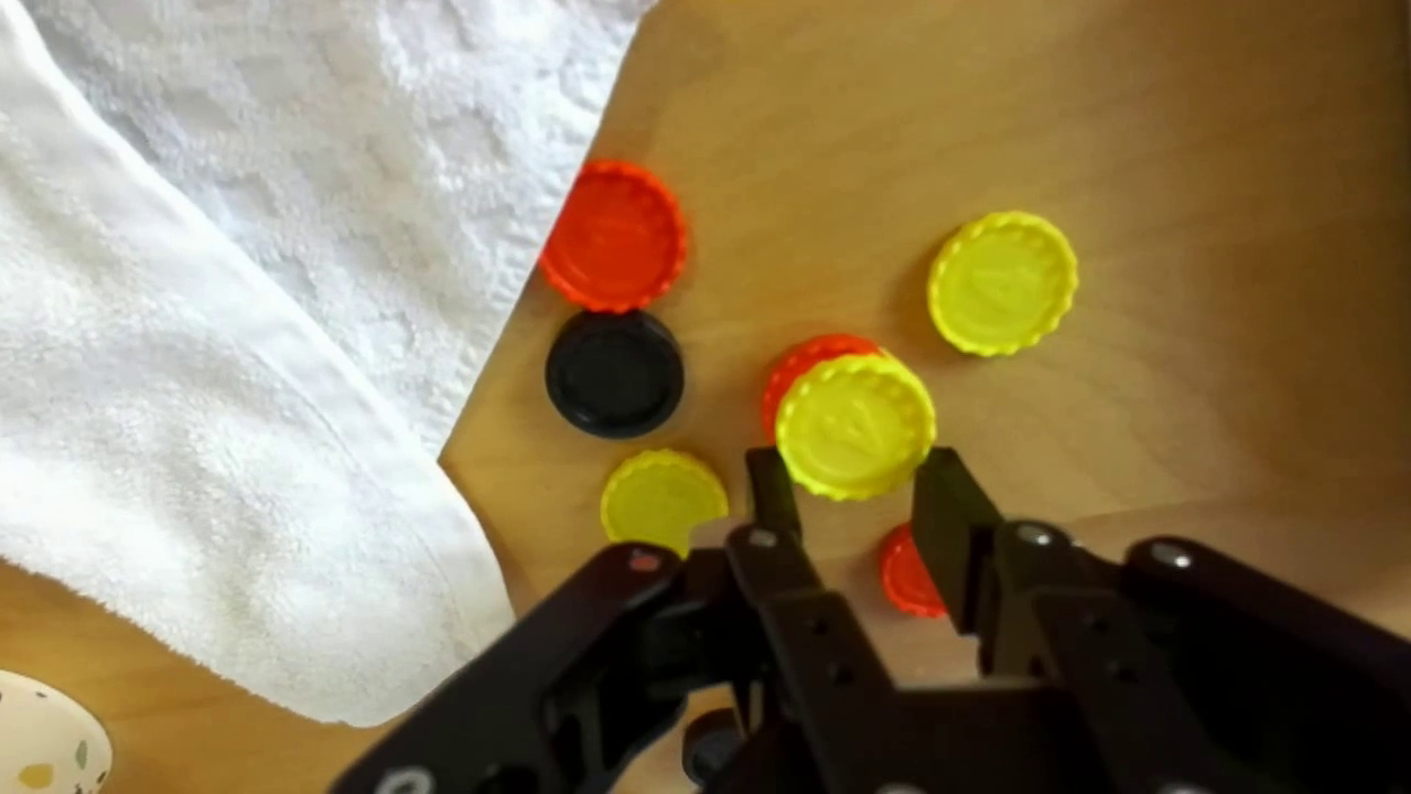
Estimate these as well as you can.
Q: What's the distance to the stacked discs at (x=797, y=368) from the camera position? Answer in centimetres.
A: Around 17.4 cm.
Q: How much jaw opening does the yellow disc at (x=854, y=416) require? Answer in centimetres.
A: Best guess: 3.2 cm.
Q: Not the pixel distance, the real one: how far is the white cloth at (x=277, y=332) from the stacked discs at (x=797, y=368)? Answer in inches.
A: 4.3 in
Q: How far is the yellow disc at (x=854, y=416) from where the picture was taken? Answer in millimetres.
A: Close to 163 mm.
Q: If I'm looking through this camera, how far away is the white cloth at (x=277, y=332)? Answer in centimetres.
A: About 16.8 cm from the camera.
